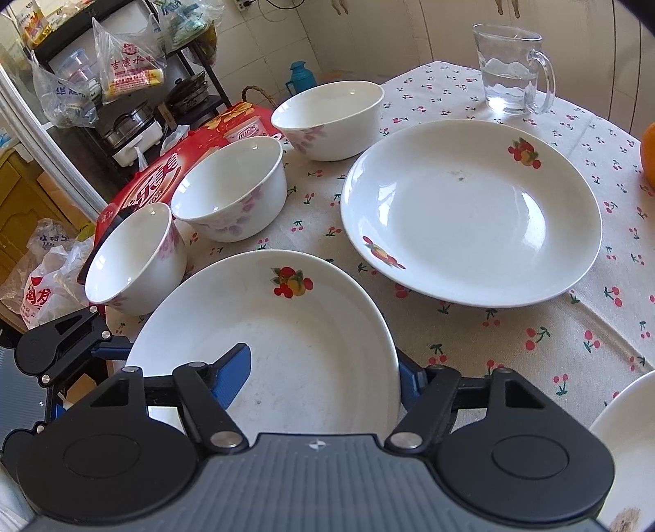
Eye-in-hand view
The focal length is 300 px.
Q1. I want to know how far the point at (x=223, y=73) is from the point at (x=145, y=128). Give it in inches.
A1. I'd say 24.9 inches.

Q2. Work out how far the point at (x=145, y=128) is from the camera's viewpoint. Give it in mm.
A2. Approximately 964 millimeters.

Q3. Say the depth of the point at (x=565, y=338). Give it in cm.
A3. It's roughly 13.1 centimeters from the lens.

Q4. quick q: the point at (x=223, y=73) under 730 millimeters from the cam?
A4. no

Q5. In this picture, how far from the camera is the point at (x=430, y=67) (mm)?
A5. It's 371 millimeters away.

